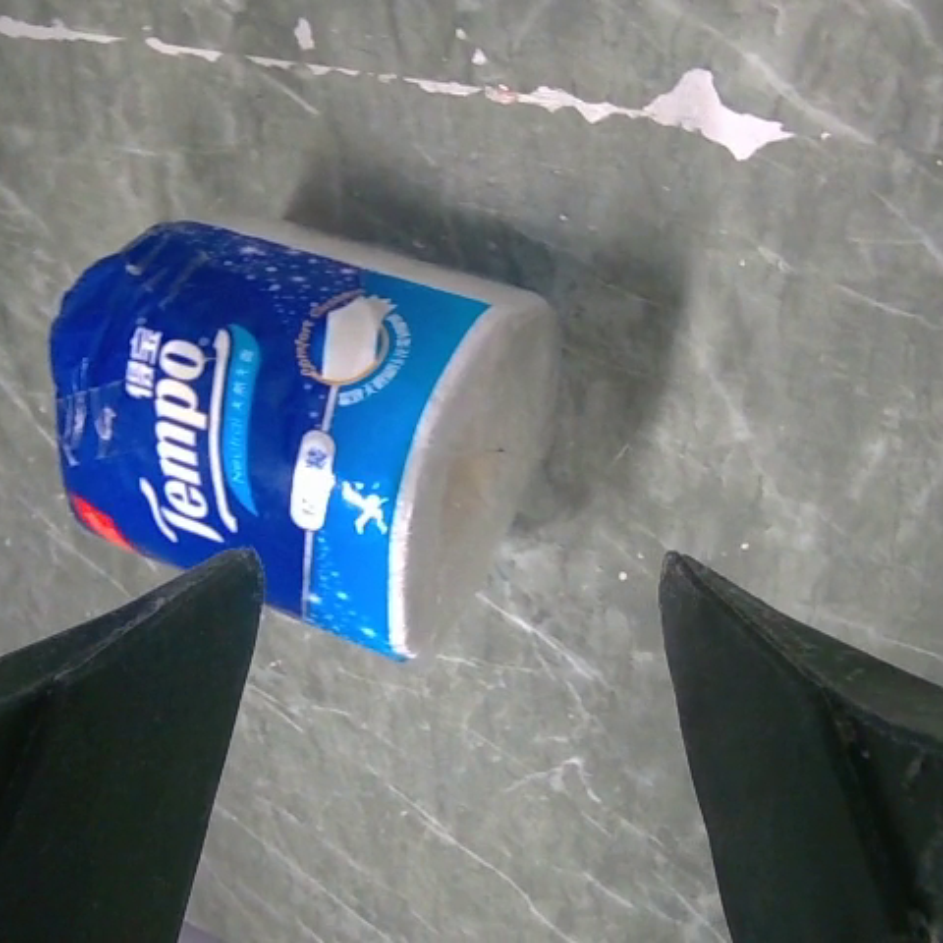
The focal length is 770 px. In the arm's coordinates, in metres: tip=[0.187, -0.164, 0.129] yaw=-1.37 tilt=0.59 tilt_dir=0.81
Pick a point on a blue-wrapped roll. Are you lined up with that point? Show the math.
Blue-wrapped roll: at (305, 462)
Spot straight below the gripper: (628, 402)
Gap right in the image ≈ -0.054 m
Gap up in the image ≈ 0.009 m (measured parallel to the ground, though from here the point appears below the landing spot)
Image right, in the arm's axes = (cos(yaw), sin(yaw)) = (cos(-1.37), sin(-1.37)) = (0.199, -0.980)
Image up, in the arm's axes = (-sin(yaw), cos(yaw)) = (0.980, 0.199)
Move = gap right × image right + gap up × image up = -0.054 × (0.199, -0.980) + 0.009 × (0.980, 0.199) = (-0.002, 0.055) m
New position = tip + move = (0.187, -0.164) + (-0.002, 0.055) = (0.185, -0.109) m
Distance to move = √((-0.002)² + 0.055²) = 0.055 m
Lined up (within 0.02 m)? 0.055 ≥ 0.02, so no
